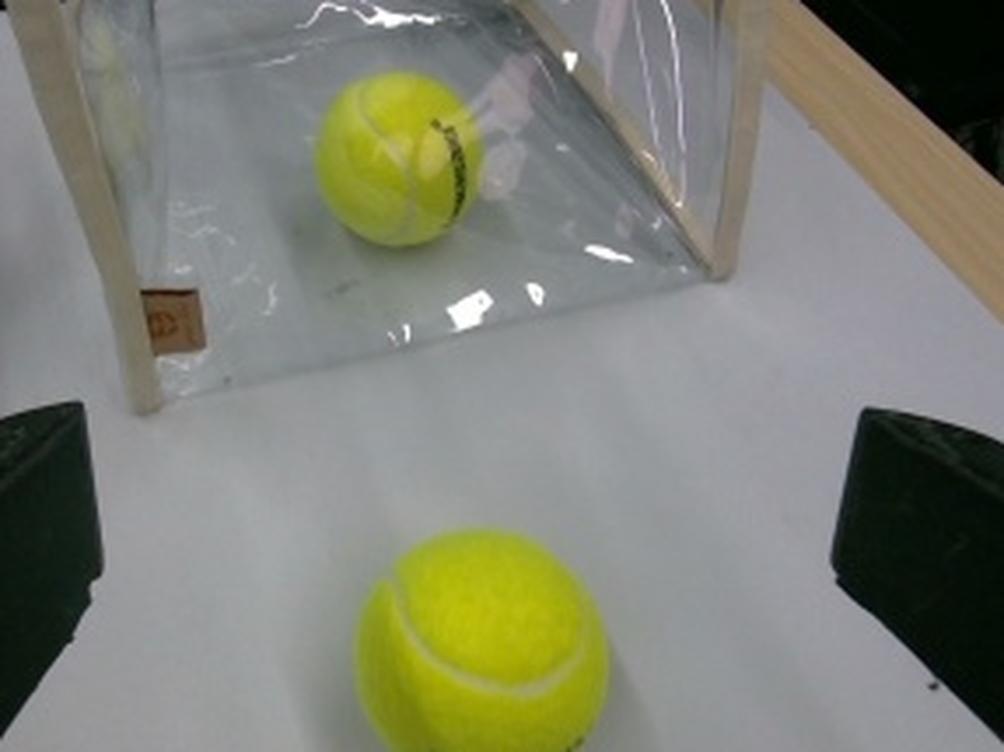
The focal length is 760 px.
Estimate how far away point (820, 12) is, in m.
1.45
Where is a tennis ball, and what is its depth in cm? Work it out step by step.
Location: (481, 641)
Edge pixels: (393, 573), (571, 751)
Apparent size = sqrt((571 - 393)^2 + (751 - 573)^2) = 252 px
Actual size: about 6.0 cm
Depth = focal length * actual size / apparent size = 760 * 6.0 / 252 = 18.1 cm
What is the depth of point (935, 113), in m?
1.38
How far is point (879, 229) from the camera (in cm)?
34.5
